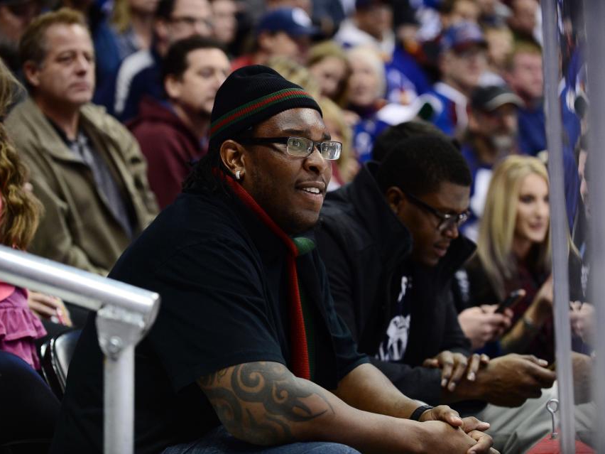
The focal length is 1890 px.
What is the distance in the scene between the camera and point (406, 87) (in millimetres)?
17312

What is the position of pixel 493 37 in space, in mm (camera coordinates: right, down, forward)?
(1946, -1935, 19328)

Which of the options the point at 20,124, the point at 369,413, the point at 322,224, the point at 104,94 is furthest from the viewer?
the point at 104,94

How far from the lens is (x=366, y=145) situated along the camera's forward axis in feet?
45.8

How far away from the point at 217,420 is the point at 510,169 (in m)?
5.87

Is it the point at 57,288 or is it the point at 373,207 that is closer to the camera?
the point at 57,288

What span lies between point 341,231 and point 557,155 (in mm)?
3265

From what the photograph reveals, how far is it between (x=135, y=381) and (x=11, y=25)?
631 cm

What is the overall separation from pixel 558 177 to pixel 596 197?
0.63 ft

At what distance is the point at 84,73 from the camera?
9.42m

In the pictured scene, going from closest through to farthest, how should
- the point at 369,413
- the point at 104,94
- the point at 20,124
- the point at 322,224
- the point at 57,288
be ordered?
the point at 57,288 < the point at 369,413 < the point at 322,224 < the point at 20,124 < the point at 104,94

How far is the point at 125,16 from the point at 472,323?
5.19 m

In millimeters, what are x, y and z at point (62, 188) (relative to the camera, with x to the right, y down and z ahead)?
(-1130, -181, 8930)

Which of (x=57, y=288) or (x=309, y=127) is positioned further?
(x=309, y=127)

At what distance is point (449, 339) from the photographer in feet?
26.3

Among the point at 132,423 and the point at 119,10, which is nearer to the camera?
the point at 132,423

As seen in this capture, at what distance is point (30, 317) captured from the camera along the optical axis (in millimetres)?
6426

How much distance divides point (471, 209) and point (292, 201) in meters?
7.48

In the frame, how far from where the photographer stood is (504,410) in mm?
7887

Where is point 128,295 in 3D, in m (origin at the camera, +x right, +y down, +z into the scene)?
(-0.32, 0.12, 3.43)

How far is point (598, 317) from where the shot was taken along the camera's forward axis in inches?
147

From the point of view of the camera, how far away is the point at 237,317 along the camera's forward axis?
4.78 meters

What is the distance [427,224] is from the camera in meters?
7.59
